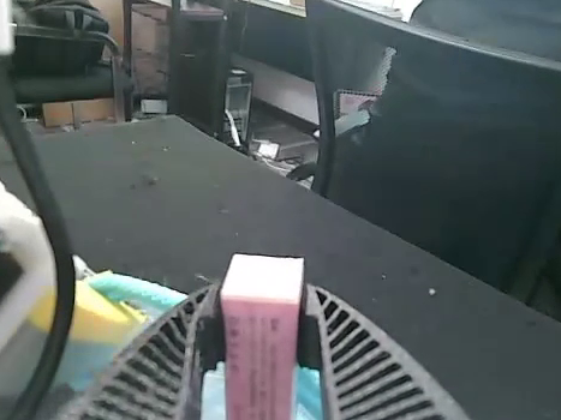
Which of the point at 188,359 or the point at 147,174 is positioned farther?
the point at 147,174

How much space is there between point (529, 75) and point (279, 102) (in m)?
2.116

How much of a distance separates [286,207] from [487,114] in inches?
9.83

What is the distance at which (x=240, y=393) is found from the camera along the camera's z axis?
135 mm

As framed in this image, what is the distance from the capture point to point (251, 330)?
125 mm

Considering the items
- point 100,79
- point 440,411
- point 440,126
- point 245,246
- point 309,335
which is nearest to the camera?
point 440,411

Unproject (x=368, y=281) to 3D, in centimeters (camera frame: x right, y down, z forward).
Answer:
(6.9, 5.7, 42.9)

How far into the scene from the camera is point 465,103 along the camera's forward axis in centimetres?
59.7

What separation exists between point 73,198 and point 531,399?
404 mm

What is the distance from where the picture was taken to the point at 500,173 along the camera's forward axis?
2.018 feet

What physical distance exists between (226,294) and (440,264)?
0.368m

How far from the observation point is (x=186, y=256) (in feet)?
1.447

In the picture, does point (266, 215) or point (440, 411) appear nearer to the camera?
point (440, 411)

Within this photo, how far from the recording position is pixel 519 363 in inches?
14.36

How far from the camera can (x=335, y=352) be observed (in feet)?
0.338

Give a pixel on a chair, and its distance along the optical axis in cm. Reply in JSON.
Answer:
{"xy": [485, 159], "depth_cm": 61.2}

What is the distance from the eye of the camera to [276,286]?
0.125m

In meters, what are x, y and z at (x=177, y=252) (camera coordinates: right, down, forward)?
(-0.083, 0.034, 0.443)

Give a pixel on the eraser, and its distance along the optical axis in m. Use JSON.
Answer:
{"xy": [258, 387], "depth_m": 0.133}
